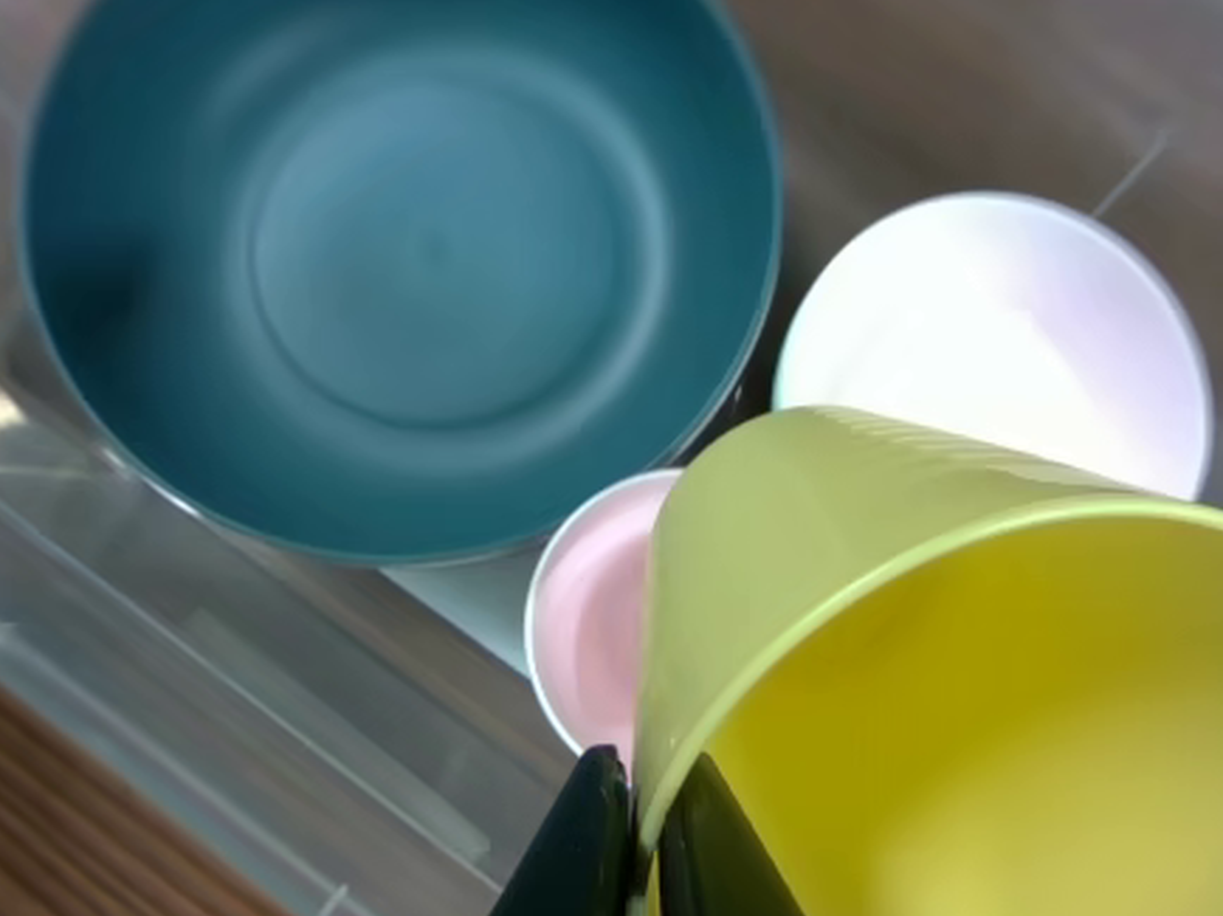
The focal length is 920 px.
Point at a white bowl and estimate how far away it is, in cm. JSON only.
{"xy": [993, 328], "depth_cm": 26.1}
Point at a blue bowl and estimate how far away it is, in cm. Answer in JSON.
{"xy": [404, 193], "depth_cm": 29.6}
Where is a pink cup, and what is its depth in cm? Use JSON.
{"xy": [587, 596], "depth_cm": 23.3}
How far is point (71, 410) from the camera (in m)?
0.300
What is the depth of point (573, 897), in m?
0.062
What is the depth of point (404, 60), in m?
0.295
